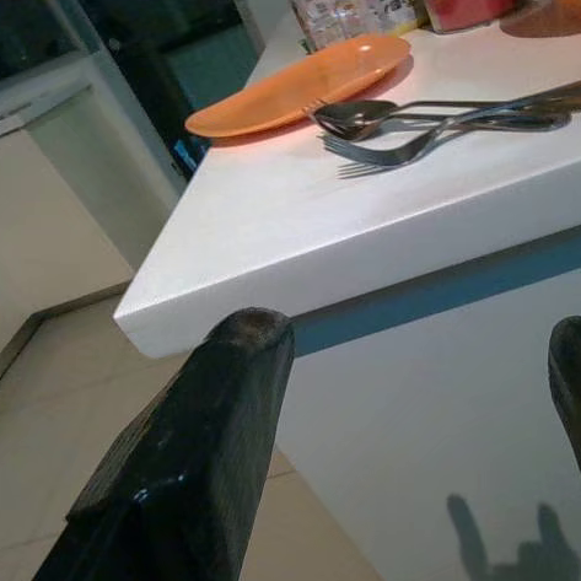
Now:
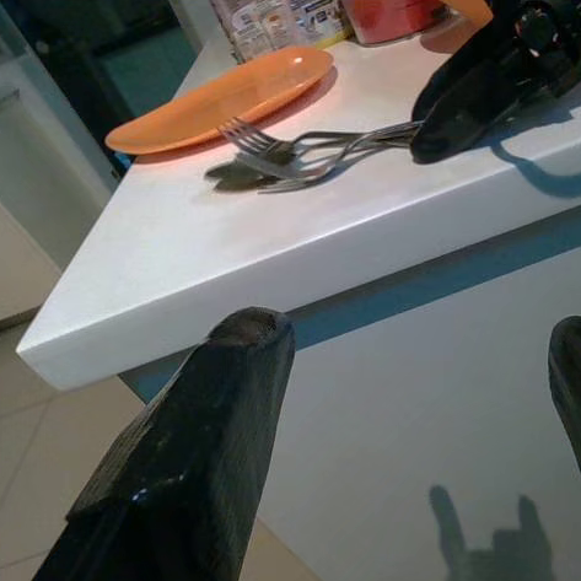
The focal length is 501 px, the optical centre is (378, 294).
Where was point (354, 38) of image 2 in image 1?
[428, 26]
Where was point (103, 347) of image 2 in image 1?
[192, 318]
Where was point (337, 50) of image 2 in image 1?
[411, 38]
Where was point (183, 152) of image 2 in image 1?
[260, 136]
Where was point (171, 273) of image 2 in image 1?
[259, 248]
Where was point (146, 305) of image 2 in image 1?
[236, 278]
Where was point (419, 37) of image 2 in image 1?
[498, 23]
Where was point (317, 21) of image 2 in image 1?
[391, 9]
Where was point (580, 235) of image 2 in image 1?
out of view
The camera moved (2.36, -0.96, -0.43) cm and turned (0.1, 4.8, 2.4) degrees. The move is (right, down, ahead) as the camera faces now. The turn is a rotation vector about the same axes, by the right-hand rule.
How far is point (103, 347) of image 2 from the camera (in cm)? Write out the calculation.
Match in image 1: (192, 318)
Lens distortion: small
Corrected for the turn = (192, 318) rotated by (-0.1, -4.8, -2.4) degrees = (144, 329)
Disparity in x = 144 − 103 = 41 px
Pixels from centre = 144 − 378 = -234 px
Depth = (focal length × move right − pixels from centre × move ahead) ÷ disparity = (501 × 2.36 − (-234) × (-0.43)) ÷ 41 = (1182.36 − 100.62) ÷ 41 = 1081.74 ÷ 41 = 26.4 cm
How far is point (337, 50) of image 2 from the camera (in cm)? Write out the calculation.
Match in image 1: (411, 38)
Lens distortion: small
Corrected for the turn = (411, 38) rotated by (-0.1, -4.8, -2.4) degrees = (358, 39)
Disparity in x = 358 − 337 = 21 px
Pixels from centre = 358 − 378 = -20 px
Depth = (focal length × move right − pixels from centre × move ahead) ÷ disparity = (501 × 2.36 − (-20) × (-0.43)) ÷ 21 = (1182.36 − 8.6) ÷ 21 = 1173.76 ÷ 21 = 55.9 cm
